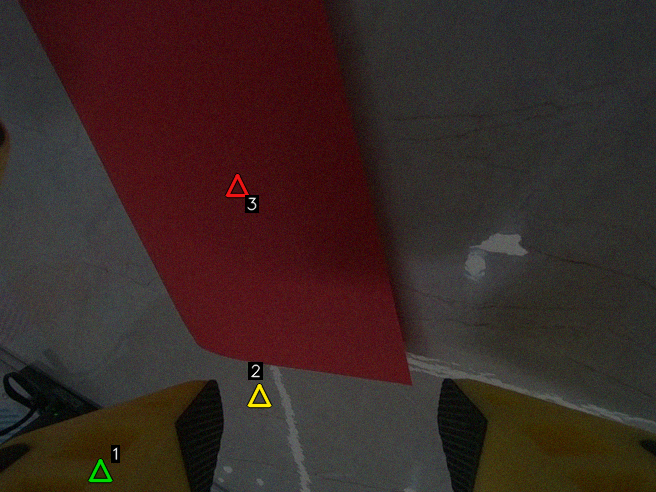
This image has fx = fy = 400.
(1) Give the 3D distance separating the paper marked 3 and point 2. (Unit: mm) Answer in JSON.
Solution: {"value_mm": 101}
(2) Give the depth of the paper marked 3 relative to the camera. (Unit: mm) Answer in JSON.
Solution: {"value_mm": 114}
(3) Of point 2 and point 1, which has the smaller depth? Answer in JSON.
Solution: {"value": "point 1"}
